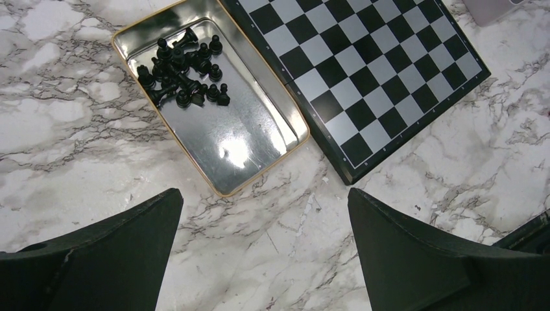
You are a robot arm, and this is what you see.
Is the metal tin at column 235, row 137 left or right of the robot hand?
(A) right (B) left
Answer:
B
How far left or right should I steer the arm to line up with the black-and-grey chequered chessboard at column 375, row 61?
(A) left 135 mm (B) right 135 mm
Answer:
B
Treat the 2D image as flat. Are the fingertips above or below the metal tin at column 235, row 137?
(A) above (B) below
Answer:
B
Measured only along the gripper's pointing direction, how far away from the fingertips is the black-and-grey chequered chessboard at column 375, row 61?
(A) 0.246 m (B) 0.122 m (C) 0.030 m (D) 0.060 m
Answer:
A
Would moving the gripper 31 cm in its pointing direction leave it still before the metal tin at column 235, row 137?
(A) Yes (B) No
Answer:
B
